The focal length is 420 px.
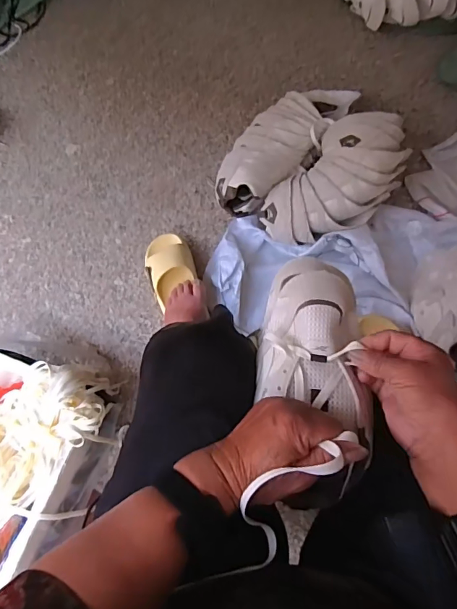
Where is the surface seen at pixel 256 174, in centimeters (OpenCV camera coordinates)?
(5.6, -27.4, 89.3)

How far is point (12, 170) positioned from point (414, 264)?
99.3cm

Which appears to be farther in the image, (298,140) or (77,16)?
(77,16)

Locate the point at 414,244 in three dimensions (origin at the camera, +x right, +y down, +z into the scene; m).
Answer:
(0.410, -0.134, 0.980)

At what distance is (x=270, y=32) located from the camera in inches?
48.26

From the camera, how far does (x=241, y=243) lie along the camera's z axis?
96.0cm

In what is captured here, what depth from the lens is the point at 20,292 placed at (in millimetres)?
924

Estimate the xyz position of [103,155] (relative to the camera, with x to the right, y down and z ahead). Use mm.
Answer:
(-325, -387, 1059)

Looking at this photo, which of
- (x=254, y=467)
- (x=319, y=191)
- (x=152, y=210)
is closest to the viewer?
(x=254, y=467)

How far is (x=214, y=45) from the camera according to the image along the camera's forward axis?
1.21 metres

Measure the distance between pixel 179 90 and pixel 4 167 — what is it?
0.51 metres

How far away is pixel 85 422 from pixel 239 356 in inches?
13.26

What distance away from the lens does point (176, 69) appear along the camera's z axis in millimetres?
1173

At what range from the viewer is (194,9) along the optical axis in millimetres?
1260

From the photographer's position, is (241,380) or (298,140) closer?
(241,380)

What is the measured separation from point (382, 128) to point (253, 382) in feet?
2.26

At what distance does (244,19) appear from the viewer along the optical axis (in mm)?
1246

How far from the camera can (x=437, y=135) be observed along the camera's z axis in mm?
1087

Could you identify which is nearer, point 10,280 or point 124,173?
point 10,280

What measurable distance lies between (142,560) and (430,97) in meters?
1.25

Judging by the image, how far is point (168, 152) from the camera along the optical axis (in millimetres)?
1066

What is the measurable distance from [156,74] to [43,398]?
3.111 feet

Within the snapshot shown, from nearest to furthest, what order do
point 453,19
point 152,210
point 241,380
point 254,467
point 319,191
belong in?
1. point 254,467
2. point 241,380
3. point 319,191
4. point 152,210
5. point 453,19
